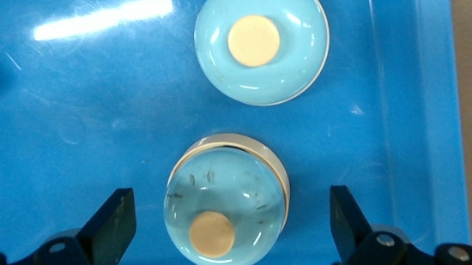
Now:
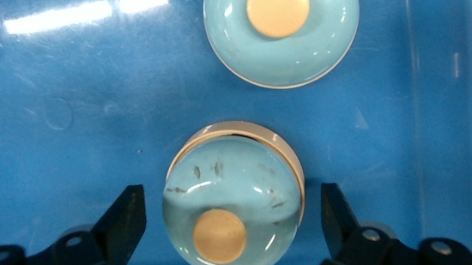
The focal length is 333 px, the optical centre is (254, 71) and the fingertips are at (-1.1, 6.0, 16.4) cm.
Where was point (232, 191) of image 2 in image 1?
[222, 195]
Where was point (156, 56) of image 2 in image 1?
[156, 78]
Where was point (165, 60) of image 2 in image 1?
[164, 81]
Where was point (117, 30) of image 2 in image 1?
[121, 56]
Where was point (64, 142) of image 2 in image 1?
[78, 155]
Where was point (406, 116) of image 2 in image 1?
[375, 117]
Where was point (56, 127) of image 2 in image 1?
[70, 141]
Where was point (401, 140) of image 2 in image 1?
[372, 139]
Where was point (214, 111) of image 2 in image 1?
[209, 124]
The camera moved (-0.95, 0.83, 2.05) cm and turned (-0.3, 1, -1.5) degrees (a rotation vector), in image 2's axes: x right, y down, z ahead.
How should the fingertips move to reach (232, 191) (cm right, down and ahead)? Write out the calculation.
Match in image 1: (222, 195)
Lens distortion: small
Corrected for the turn = (222, 195) rotated by (0.3, -1, 1.5) degrees = (213, 192)
Parallax in x = 213 − 232 = -19 px
Pixels from centre = 213 − 254 = -41 px
Depth = (focal length × move right − pixels from centre × move ahead) / parallax = (333 × (-0.95) − (-41) × 2.05) / (-19) = (-316.35 − (-84.05)) / (-19) = -232.3 / (-19) = 12.2 cm
Right of the camera = (x − centre x) × depth / focal length = (232 − 254) × 12.2 / 333 = -0.8 cm
Down from the camera = (y − centre y) × depth / focal length = (191 − 71) × 12.2 / 333 = 4.4 cm
Offset = (right, down, depth) − fingertips = (-0.8, 4.4, 12.2) − (-1.1, 6.0, 16.4) = (0.3, -1.6, -4.2) cm
Between the fingers? no
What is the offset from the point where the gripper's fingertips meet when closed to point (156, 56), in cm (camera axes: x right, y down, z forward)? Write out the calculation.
Match in image 1: (156, 78)
Lens distortion: small
Corrected for the turn = (156, 78) rotated by (0.3, -1, 1.5) degrees = (150, 74)
Parallax in y = 74 − 56 = 18 px
Pixels from centre = 74 − 71 = 3 px
Depth = (focal length × move down − pixels from centre × move ahead) / parallax = (333 × 0.83 − 3 × 2.05) / 18 = (276.39 − 6.15) / 18 = 270.24 / 18 = 15.0 cm
Right of the camera = (x − centre x) × depth / focal length = (156 − 254) × 15.0 / 333 = -4.4 cm
Down from the camera = (y − centre y) × depth / focal length = (56 − 71) × 15.0 / 333 = -0.7 cm
Offset = (right, down, depth) − fingertips = (-4.4, -0.7, 15.0) − (-1.1, 6.0, 16.4) = (-3.3, -6.7, -1.4) cm
Between the fingers? no
